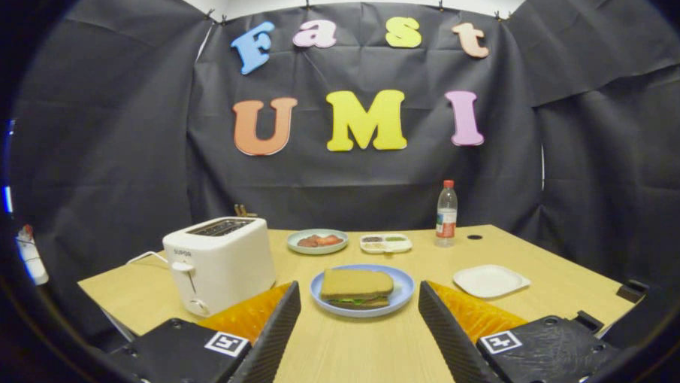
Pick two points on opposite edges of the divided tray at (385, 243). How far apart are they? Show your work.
True size ≈ 16.2 cm
Opposite edges: (360, 243), (412, 243)
Size in the image = 412 - 360 = 52 px
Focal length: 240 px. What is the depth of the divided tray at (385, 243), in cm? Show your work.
Distance from the camera = focal length * true size / size in the image = 240 * 16.2 / 52 = 74.8 cm
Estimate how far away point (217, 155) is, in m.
0.980
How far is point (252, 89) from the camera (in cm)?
104.0
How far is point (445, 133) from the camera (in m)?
1.071
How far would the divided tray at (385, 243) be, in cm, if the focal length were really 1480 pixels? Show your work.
Distance from the camera = focal length * true size / size in the image = 1480 * 16.2 / 52 = 461.1 cm
